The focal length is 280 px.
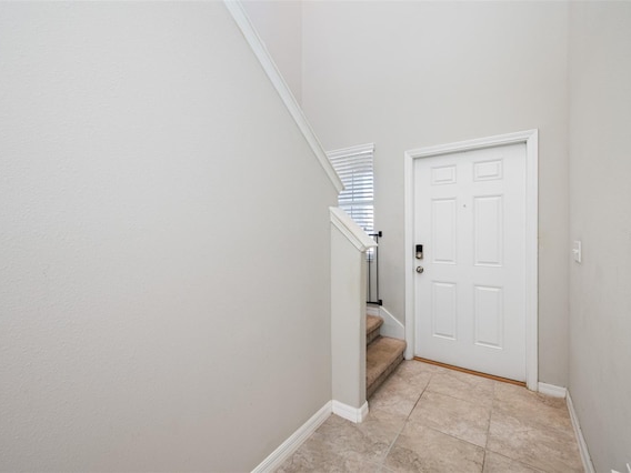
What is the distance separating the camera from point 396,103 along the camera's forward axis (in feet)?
9.29

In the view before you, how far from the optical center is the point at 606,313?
124cm

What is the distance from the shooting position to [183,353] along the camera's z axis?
1.08 m

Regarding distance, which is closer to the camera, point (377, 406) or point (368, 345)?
point (377, 406)

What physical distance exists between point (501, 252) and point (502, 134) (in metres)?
0.98

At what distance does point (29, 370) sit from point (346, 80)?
3.39m

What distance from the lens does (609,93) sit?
1.23m

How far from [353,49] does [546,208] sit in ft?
8.03

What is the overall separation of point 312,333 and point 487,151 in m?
2.15

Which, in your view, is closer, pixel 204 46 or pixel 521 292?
pixel 204 46

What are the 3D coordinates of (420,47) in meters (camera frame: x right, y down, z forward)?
(1.00, -1.81, 2.69)

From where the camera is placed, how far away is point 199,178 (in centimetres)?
112

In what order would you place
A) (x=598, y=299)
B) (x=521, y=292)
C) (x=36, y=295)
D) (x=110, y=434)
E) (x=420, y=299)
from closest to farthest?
1. (x=36, y=295)
2. (x=110, y=434)
3. (x=598, y=299)
4. (x=521, y=292)
5. (x=420, y=299)

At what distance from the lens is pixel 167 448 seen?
3.36 feet

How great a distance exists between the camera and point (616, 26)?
1156 millimetres

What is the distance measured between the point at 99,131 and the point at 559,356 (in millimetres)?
3103

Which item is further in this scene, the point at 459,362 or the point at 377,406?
the point at 459,362

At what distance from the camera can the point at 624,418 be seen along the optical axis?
1020 mm

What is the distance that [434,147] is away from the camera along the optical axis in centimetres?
261

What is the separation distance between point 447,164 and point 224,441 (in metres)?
2.66

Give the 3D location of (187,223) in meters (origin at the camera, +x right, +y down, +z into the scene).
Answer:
(-0.49, -0.05, 1.08)

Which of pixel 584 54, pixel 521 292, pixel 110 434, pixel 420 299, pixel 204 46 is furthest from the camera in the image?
pixel 420 299

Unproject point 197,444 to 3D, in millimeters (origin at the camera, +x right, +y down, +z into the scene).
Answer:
(-474, 834, 1128)
